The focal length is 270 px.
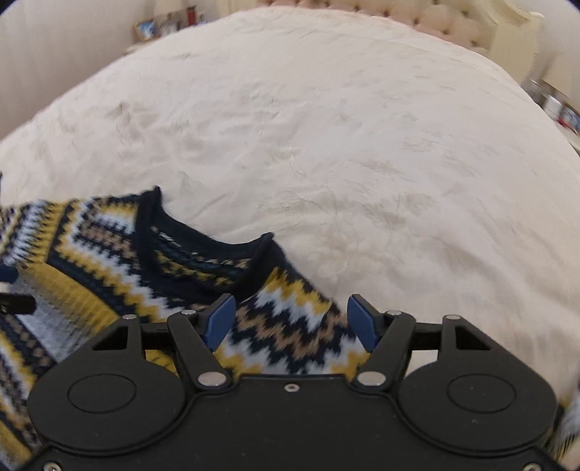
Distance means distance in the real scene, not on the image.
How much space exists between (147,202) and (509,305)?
37.3 cm

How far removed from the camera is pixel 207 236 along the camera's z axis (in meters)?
0.233

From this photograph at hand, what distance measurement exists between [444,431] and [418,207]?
23.9cm

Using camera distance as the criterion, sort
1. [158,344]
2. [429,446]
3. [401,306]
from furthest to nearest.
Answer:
[401,306] > [158,344] > [429,446]

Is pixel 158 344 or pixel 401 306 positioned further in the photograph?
pixel 401 306

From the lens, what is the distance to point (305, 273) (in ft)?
0.690

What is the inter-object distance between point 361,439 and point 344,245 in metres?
0.189

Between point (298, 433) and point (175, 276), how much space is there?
195 mm

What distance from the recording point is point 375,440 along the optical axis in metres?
0.039

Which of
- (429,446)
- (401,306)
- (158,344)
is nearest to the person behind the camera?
(429,446)

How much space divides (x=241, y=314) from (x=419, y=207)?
0.193m

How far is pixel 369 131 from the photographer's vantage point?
0.308 metres

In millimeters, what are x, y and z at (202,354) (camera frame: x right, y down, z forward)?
(-26, 31, 68)

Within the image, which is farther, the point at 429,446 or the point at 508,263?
the point at 508,263

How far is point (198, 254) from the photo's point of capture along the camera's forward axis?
221 millimetres

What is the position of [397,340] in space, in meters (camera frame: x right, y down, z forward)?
(0.032, 0.030, 0.076)

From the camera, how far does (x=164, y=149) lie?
32.0 centimetres

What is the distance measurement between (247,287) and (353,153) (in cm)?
18.6

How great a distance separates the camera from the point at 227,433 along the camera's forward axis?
41 millimetres

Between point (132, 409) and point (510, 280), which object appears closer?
point (132, 409)

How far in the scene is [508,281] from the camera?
0.198 meters

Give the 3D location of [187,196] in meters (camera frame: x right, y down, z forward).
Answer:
(-0.112, -0.049, 0.264)

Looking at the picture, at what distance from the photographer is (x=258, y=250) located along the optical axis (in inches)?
8.47
